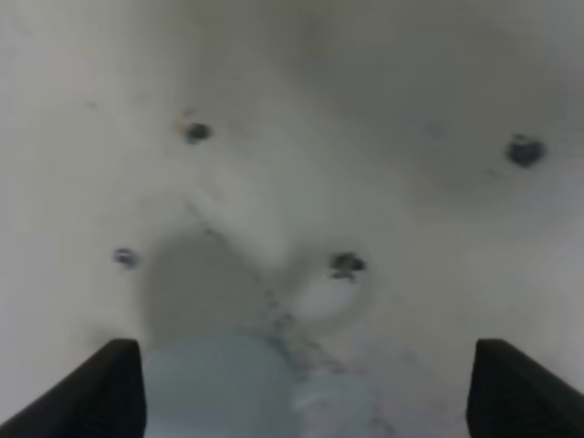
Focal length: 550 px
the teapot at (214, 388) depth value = 23.7 centimetres
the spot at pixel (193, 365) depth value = 23.8 centimetres
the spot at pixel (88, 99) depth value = 22.5 centimetres
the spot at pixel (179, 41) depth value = 20.1 centimetres
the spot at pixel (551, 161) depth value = 16.2 centimetres
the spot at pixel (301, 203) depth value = 19.8 centimetres
